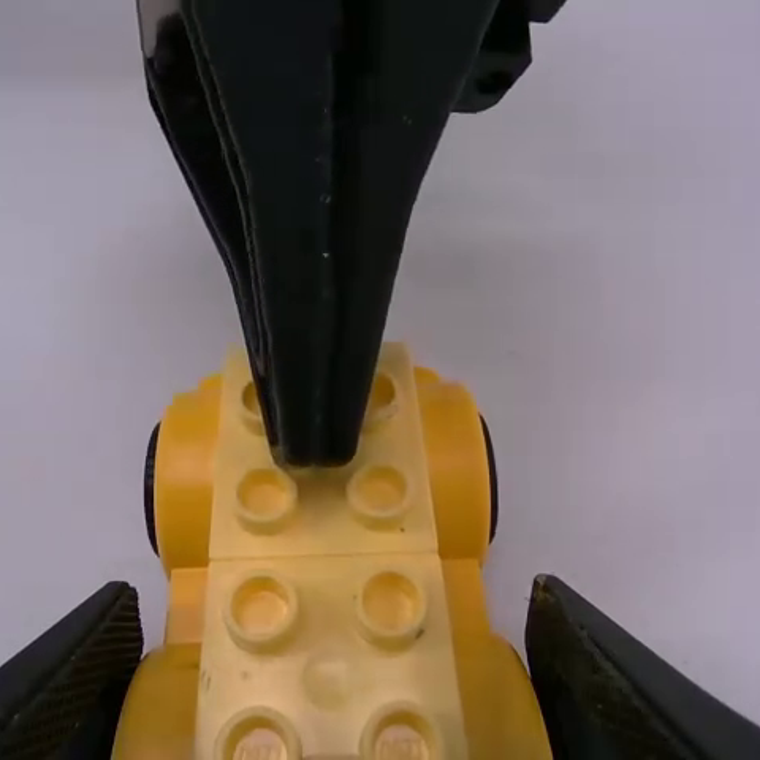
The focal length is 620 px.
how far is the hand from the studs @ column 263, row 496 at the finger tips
23 millimetres
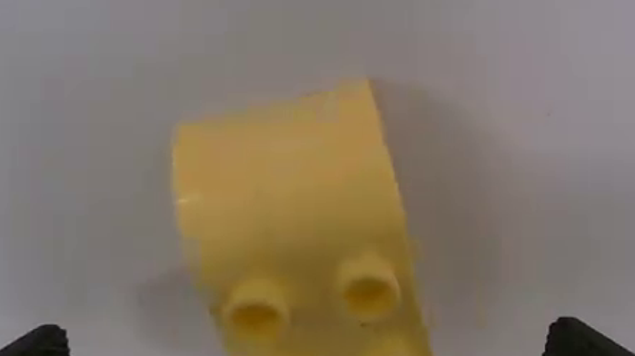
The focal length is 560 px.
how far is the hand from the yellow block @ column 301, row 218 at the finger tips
30 millimetres
